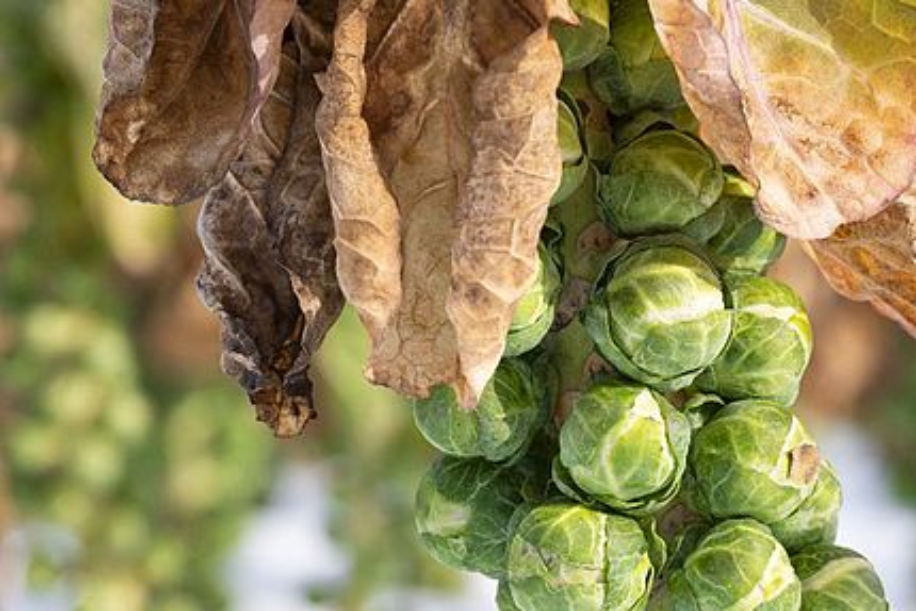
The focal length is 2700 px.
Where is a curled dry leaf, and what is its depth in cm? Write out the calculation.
Pixel: (275, 237)
Edge pixels: (263, 420), (305, 3)
Apparent size = √((305 - 263)² + (420 - 3)²) = 419 px
True size ≈ 10.6 cm
Distance from the camera = focal length · true size / apparent size = 2700 · 10.6 / 419 = 68.3 cm
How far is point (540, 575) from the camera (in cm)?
64.2
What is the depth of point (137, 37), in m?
0.653
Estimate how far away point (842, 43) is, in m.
0.640
